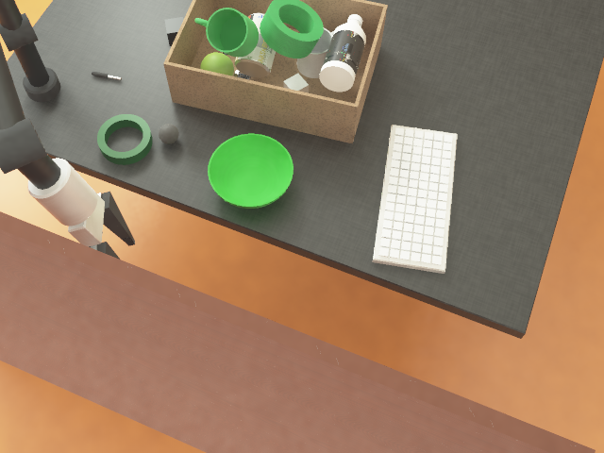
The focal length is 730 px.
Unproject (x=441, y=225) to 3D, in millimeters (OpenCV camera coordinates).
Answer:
(255, -3, 1348)

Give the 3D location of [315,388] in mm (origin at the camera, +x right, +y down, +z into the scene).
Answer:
(16, 194, 872)

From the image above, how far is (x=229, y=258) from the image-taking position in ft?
6.640

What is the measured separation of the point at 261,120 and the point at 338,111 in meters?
0.174

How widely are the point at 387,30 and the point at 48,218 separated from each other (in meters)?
1.111

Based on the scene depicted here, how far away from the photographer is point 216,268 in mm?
2009

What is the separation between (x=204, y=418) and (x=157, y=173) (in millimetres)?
479

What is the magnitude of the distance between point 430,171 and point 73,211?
70.0 centimetres

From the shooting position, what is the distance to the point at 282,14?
1.441 meters

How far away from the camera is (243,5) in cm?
155.4

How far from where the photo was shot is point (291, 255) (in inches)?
79.97

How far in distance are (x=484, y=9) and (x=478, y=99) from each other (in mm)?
247

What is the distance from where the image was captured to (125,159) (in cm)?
139.9

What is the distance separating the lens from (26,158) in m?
0.902

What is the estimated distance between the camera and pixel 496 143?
1.453 m

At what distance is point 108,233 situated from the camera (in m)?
2.052

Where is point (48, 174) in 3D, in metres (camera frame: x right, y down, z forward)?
(-0.333, -0.069, 0.945)

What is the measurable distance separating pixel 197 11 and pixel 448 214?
65.2cm
